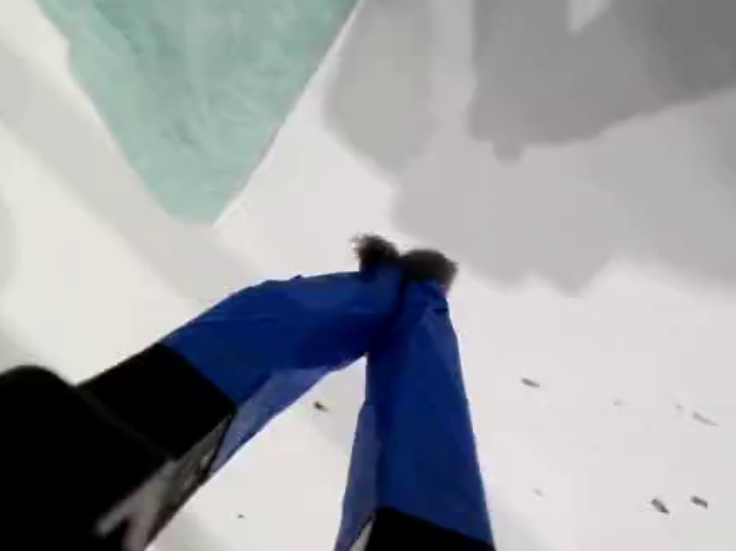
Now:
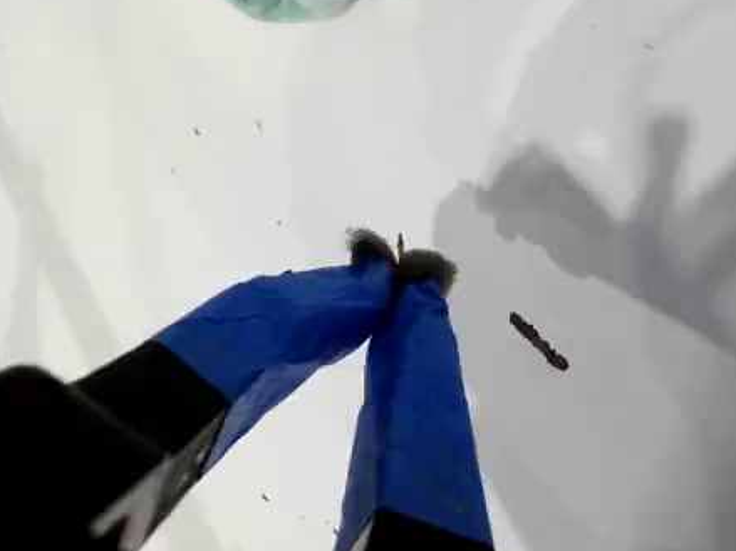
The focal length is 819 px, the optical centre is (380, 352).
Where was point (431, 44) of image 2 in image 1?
out of view
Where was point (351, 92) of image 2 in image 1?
out of view
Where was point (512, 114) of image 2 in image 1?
out of view
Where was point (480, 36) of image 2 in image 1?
out of view
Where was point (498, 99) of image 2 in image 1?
out of view
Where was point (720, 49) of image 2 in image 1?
out of view
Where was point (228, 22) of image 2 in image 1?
out of view
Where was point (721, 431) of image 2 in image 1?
out of view
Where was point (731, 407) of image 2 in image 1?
out of view
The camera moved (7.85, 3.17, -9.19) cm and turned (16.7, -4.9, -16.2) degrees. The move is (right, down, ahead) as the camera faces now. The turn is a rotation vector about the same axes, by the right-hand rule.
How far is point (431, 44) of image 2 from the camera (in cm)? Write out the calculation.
Match in image 1: out of view, so can't triangulate
Depth by eye ≈ 17.5 cm
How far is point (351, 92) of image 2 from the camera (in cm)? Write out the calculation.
Match in image 1: out of view, so can't triangulate
Depth by eye ≈ 19.6 cm
